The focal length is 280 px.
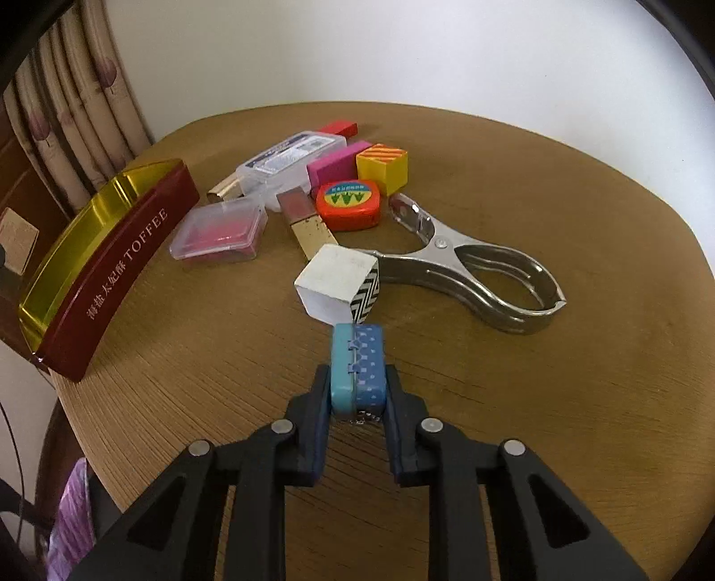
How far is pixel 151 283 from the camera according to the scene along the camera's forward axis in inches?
7.27

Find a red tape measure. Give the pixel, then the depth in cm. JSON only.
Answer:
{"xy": [349, 204], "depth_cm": 17.6}

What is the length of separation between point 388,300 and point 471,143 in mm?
253

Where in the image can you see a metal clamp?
(469, 268)

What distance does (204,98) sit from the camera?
0.478 metres

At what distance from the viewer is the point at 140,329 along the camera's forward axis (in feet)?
0.521

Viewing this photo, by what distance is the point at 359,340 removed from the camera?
0.339 feet

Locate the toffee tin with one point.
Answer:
[112, 264]

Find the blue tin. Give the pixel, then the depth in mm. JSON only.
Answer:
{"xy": [358, 369], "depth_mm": 95}

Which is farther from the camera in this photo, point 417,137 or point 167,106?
point 167,106

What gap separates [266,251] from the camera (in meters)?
0.186

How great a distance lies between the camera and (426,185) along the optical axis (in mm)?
216

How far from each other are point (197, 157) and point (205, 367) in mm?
370

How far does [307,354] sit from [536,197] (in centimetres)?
23.6

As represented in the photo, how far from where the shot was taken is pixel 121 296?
0.573 feet

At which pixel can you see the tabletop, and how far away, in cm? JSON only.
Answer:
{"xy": [536, 380], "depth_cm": 11.5}

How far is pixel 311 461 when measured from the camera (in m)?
0.065

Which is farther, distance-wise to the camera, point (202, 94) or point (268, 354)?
point (202, 94)

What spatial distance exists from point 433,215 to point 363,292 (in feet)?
0.347

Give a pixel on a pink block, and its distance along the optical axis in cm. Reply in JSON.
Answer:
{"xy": [338, 168], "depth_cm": 20.2}

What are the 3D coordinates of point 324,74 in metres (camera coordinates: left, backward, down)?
(0.055, -0.374, -0.414)

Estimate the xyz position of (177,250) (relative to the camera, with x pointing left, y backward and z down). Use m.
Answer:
(0.131, -0.172, -0.038)

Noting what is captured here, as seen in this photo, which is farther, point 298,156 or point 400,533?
point 298,156
